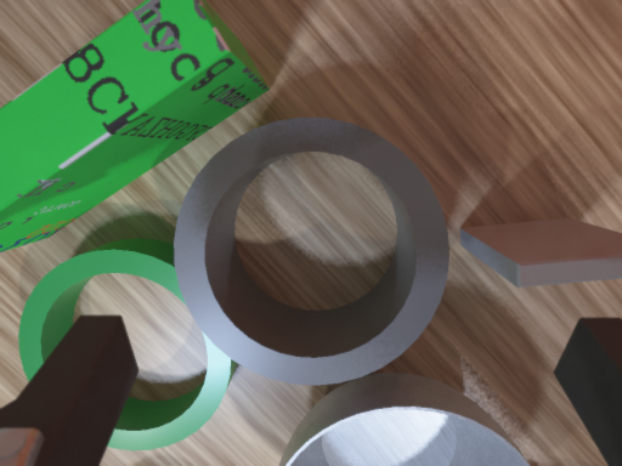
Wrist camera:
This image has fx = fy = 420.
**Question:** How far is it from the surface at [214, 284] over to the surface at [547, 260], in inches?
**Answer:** 4.5

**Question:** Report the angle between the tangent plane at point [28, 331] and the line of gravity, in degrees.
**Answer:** 90

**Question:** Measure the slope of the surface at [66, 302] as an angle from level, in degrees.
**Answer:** 90

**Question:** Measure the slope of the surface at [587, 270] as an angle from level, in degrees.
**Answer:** 0

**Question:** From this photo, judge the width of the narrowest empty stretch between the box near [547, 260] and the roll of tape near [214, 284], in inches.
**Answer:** 0.7

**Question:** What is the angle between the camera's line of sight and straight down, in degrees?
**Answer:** 11

